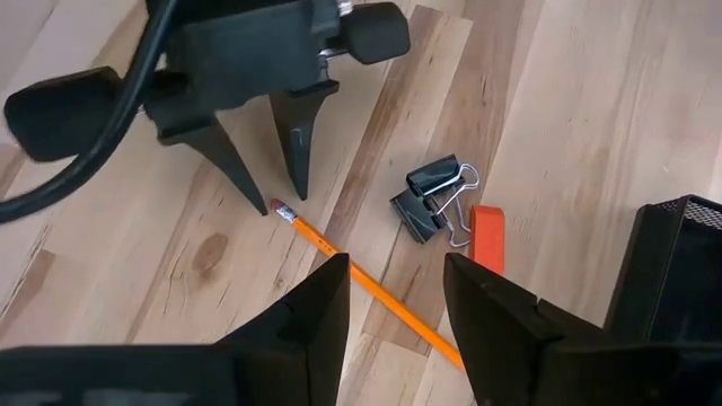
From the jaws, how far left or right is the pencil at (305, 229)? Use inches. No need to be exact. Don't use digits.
Left two inches
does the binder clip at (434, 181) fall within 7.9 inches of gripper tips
Yes
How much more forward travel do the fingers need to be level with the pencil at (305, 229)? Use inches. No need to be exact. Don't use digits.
Five inches
